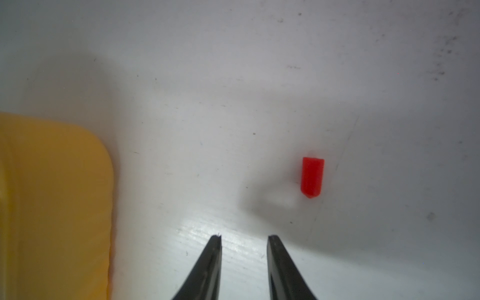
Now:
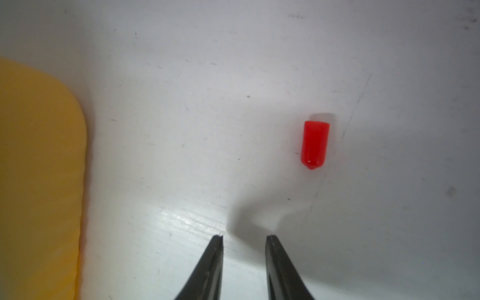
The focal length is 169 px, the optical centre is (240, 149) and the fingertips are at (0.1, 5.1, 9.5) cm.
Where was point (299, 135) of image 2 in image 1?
[299, 168]
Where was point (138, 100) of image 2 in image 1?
[158, 135]
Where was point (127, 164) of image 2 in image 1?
[148, 192]
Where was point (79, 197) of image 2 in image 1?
[108, 231]
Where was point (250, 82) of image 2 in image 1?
[255, 122]
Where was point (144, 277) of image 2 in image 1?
[163, 292]
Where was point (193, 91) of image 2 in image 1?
[206, 128]
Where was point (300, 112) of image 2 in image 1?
[299, 148]
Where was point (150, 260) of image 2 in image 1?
[168, 276]
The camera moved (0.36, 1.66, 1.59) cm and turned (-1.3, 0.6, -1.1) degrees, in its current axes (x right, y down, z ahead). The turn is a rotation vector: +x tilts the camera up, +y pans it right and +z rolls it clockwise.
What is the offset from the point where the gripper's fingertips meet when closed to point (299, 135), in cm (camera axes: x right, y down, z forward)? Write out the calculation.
In image 1: (299, 168)
Lens distortion: small, but non-square pixels can throw off triangulation
Depth by eye ≈ 9.5 cm
Right of the camera = (x − centre x) × depth ÷ focal length = (299 − 240) × 9.5 ÷ 169 = 3.3 cm
Down from the camera = (y − centre y) × depth ÷ focal length = (135 − 149) × 9.5 ÷ 169 = -0.8 cm
Offset = (right, down, depth) − fingertips = (3.3, -0.8, 9.5) − (0.1, 5.1, 9.5) = (3.2, -5.9, 0.0) cm
Between the fingers? no
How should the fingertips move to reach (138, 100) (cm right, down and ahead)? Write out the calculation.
In image 1: (158, 135)
Lens distortion: small
With the camera's turn undone = (158, 135) rotated by (1.3, -0.6, 1.1) degrees = (156, 129)
Parallax in y = 129 − 100 = 29 px
Pixels from centre = 129 − 149 = -20 px
Depth = (focal length × move down − pixels from centre × move ahead) ÷ parallax = (169 × 1.66 − (-20) × 1.59) ÷ 29 = (280.54 − (-31.8)) ÷ 29 = 312.34 ÷ 29 = 10.8 cm
Right of the camera ≈ -6.6 cm
Down from the camera ≈ -2.9 cm
Offset = (right, down, depth) − fingertips = (-6.6, -2.9, 10.8) − (0.1, 5.1, 9.5) = (-6.7, -8.0, 1.3) cm
Between the fingers? no
